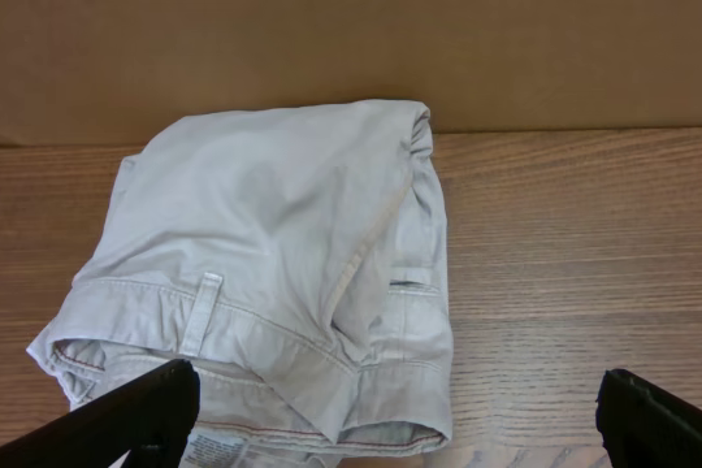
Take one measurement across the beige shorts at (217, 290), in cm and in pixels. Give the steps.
True span ~ 25.1 cm
Edge pixels: (65, 299), (448, 278)
Span in pixels = sqrt((448 - 65)**2 + (299 - 278)**2) = 384 px
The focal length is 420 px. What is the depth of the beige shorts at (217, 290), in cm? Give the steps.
Depth = focal length * true span / span in pixels = 420 * 25.1 / 384 = 27.5 cm
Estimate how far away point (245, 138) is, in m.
0.287
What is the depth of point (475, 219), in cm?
35.1
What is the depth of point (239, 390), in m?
0.266
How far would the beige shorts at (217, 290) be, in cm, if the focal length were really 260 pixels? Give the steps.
Depth = focal length * true span / span in pixels = 260 * 25.1 / 384 = 17.0 cm
